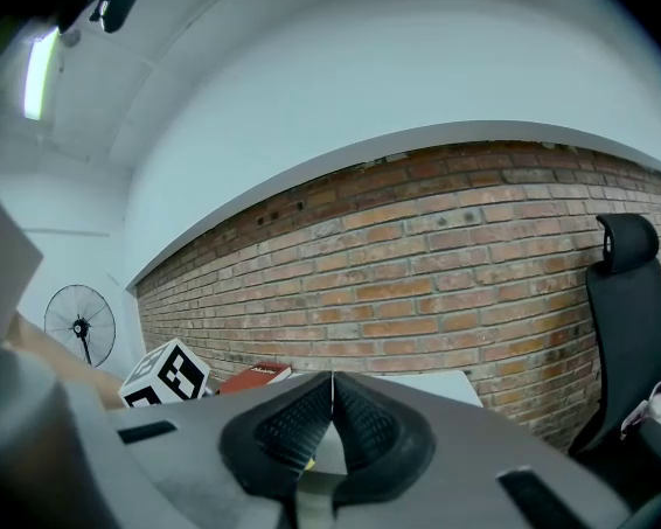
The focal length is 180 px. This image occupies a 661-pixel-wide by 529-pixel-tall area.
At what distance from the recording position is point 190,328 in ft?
2.932

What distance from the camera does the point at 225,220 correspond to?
781mm

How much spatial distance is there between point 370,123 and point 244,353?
0.964 metres

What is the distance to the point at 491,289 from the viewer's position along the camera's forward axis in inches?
15.00

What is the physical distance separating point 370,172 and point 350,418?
60.5 cm

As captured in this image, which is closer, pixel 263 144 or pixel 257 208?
pixel 263 144

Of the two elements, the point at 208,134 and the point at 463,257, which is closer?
the point at 463,257

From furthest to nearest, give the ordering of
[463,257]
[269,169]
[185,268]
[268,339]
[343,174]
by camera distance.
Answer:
[185,268]
[268,339]
[343,174]
[269,169]
[463,257]

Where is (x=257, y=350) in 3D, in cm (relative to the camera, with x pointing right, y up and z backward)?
(-31.3, -36.1, -66.9)

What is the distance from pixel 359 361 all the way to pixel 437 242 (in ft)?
1.423

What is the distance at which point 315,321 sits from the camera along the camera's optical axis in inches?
22.61

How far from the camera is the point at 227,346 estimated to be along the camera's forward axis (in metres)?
0.750

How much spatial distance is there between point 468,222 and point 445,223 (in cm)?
6.9

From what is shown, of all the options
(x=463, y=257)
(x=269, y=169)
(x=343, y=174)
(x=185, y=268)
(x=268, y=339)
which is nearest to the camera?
(x=463, y=257)

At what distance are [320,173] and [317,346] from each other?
571 mm

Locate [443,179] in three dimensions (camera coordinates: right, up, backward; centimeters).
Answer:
(32.8, 25.9, -44.6)

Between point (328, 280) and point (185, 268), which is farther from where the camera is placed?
point (185, 268)

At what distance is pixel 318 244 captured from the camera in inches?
23.12

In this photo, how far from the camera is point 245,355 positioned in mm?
698

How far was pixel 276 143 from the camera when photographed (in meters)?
0.513

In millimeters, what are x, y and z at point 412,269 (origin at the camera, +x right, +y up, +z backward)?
(233, -11, -471)

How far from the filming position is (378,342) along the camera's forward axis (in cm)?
49.3

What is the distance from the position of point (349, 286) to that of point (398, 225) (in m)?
0.235
